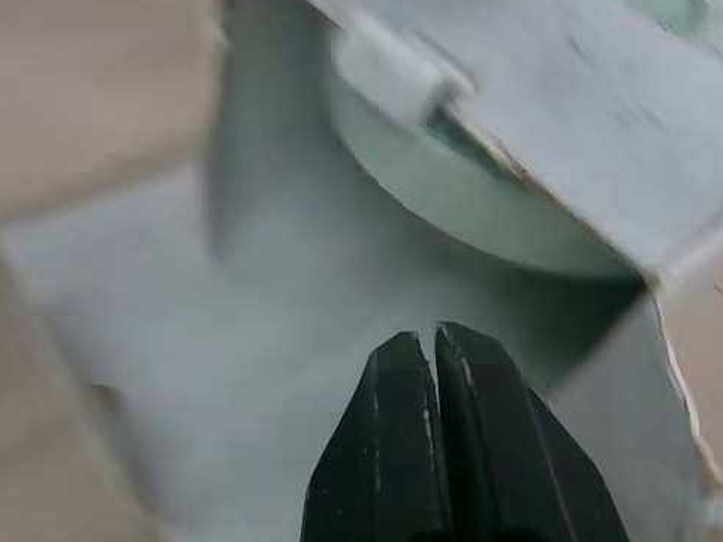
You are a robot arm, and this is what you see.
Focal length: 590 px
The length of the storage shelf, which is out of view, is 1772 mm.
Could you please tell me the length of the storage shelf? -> 1772 mm
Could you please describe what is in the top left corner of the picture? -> A blurry, plain tan surface
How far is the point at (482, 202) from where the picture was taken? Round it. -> The camera is 13 cm from the point at (482, 202).
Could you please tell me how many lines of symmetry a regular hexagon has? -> A regular hexagon has six lines of symmetry.
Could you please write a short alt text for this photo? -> A wrist-camera view of a dark gripper above a pale grey surface, with a rounded green object partly covered by a light panel.
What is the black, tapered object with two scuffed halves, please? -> A robot gripper's jaws
